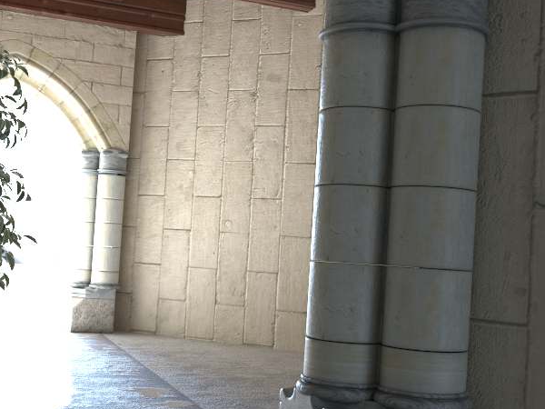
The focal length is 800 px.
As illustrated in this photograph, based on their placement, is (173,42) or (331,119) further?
(173,42)

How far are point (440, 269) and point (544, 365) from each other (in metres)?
0.40

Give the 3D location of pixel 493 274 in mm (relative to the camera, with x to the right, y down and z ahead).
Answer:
(659, 207, 2392)

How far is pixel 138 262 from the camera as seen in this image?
7925 mm

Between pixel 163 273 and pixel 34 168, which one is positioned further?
pixel 34 168

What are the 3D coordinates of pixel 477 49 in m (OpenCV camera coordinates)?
(0.59, -0.45, 2.34)

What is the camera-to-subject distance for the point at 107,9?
7677 millimetres

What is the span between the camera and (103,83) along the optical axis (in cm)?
776

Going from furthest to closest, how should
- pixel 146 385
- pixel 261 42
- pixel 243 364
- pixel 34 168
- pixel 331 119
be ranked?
pixel 34 168 > pixel 261 42 > pixel 243 364 > pixel 146 385 > pixel 331 119

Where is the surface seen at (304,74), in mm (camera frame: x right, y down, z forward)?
(294, -1178, 7378)

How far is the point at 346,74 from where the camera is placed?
2409 mm

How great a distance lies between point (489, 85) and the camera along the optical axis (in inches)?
96.9

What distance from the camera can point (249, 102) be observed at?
24.9 ft

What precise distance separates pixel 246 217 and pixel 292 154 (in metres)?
0.72

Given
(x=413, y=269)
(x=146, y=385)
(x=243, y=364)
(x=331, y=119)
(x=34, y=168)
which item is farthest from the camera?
(x=34, y=168)

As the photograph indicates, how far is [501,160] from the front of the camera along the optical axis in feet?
7.91

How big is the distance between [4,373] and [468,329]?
3.54 metres

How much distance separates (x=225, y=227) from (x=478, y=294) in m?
5.26

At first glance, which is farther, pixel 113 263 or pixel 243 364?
pixel 113 263

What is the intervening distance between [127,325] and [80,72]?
250 cm

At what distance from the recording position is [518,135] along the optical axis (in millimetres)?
2386

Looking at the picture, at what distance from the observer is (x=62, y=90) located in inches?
301

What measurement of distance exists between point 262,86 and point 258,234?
1.37m
